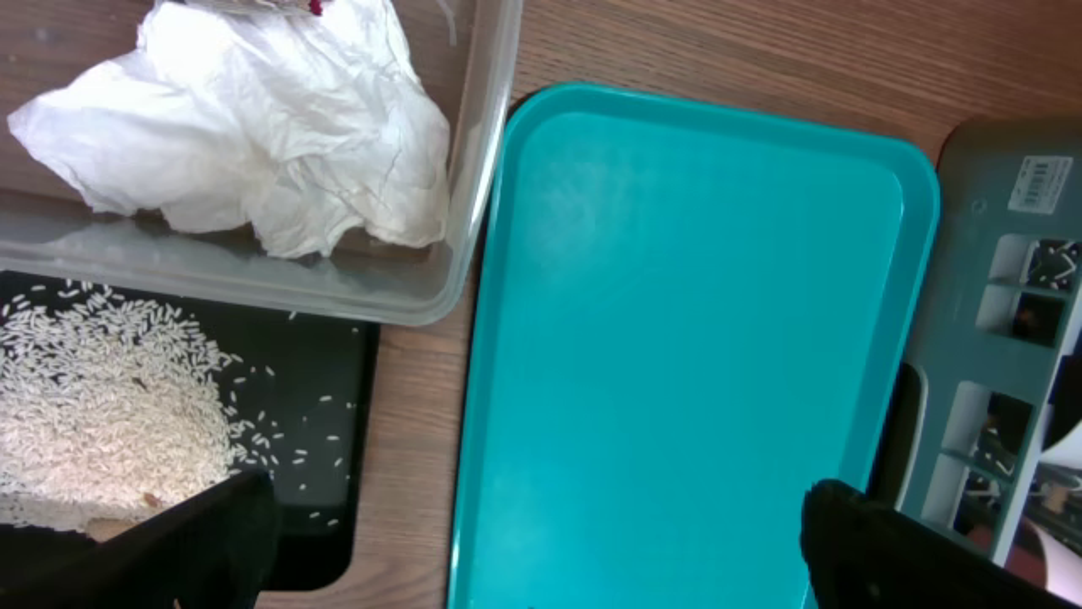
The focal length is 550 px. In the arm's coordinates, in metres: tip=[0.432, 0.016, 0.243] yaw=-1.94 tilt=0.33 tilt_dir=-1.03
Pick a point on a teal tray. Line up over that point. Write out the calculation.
Teal tray: pixel (712, 230)
Going straight down, the gripper lands at: (456, 284)
Error right in the image ≈ 0.164 m
Error up in the image ≈ 0.032 m
Image right, in the arm's axes = (cos(yaw), sin(yaw)) = (cos(-1.94), sin(-1.94)) = (-0.361, -0.933)
Image up, in the arm's axes = (-sin(yaw), cos(yaw)) = (0.933, -0.361)
Move = error right * image right + error up * image up = 0.164 * (-0.361, -0.933) + 0.032 * (0.933, -0.361) = (-0.029, -0.165) m
Target = tip + move = (0.432, 0.016) + (-0.029, -0.165) = (0.403, -0.149) m
Distance to move = sqrt((-0.029)^2 + (-0.165)^2) = 0.168 m
Lined up before moving (within 0.02 m)? 0.168 >= 0.02, so no
